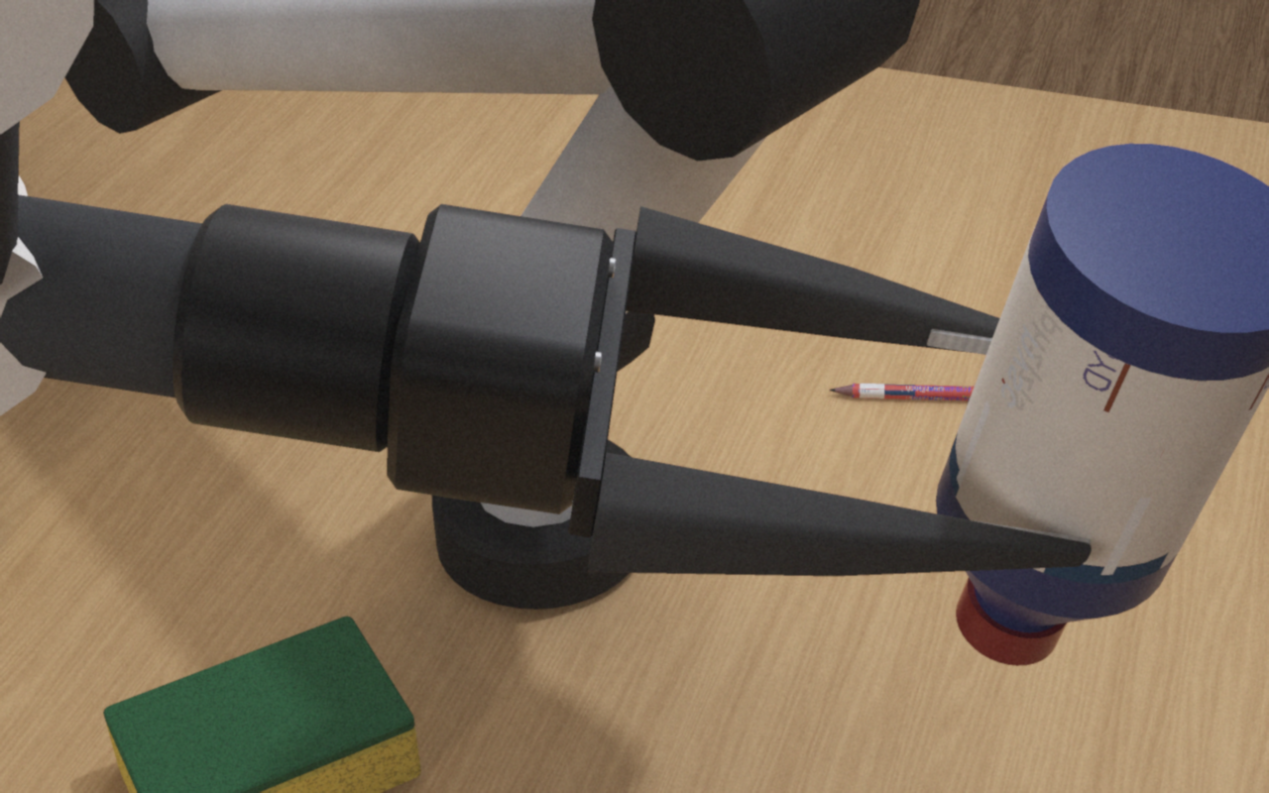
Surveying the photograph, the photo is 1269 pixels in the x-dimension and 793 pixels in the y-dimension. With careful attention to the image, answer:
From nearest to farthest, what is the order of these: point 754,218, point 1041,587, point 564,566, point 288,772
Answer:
point 1041,587 < point 288,772 < point 564,566 < point 754,218

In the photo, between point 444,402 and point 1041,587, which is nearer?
point 444,402

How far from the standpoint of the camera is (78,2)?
272mm

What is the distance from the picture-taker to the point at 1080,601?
0.464 meters

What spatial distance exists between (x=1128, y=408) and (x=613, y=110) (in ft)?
0.899

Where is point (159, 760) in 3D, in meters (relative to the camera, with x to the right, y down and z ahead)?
(-0.183, 0.140, 0.706)

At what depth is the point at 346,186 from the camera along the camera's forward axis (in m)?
1.113

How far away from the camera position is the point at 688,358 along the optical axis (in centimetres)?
96.7

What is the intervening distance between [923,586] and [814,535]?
41.0 centimetres

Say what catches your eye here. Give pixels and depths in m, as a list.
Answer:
- bottle [1112, 386]: 0.412 m

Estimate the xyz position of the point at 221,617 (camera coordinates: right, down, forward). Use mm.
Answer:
(-184, 99, 818)

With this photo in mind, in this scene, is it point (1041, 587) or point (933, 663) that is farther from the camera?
point (933, 663)

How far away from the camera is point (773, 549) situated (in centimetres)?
43.0

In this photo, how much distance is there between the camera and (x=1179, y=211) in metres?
0.422

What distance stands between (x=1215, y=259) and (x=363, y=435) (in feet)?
0.673

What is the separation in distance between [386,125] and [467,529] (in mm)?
440

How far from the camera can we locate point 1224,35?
2889mm

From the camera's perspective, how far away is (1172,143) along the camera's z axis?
1136mm
